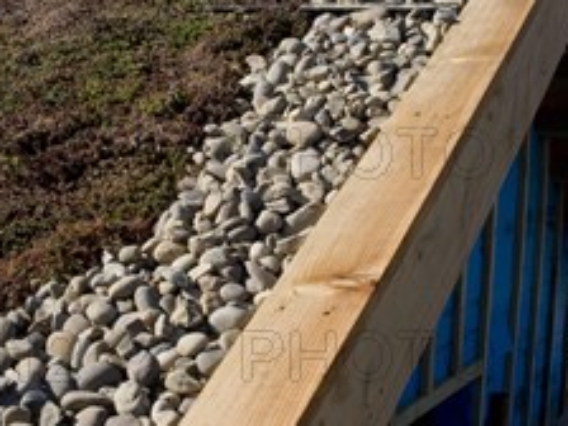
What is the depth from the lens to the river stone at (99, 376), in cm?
312.3
